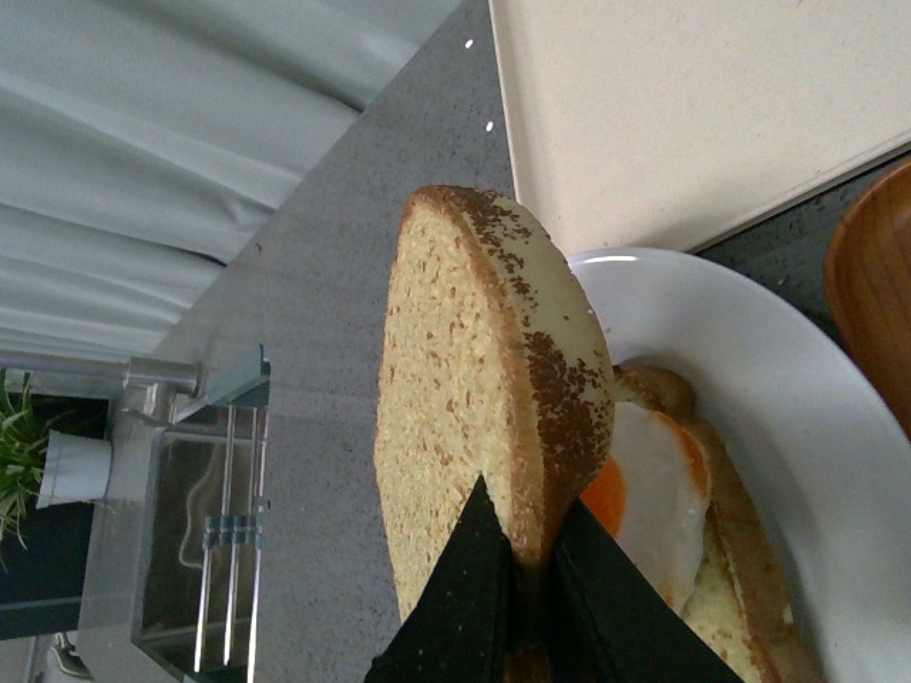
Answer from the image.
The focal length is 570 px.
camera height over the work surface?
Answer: The camera is at 20 cm.
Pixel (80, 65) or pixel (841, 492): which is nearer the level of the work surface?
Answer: Pixel (841, 492) is lower.
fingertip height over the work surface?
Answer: The drop is 13 cm.
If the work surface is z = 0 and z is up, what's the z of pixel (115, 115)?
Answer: Its height is 18 cm.
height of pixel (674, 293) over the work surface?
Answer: Its height is 4 cm.
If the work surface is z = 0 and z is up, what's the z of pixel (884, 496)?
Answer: Its height is 4 cm.
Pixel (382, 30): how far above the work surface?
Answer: It's 3 cm up.
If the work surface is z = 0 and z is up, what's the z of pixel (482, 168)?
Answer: Its height is 0 cm.
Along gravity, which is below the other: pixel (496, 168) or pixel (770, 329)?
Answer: It's pixel (496, 168).
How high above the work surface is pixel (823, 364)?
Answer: It's 4 cm up.
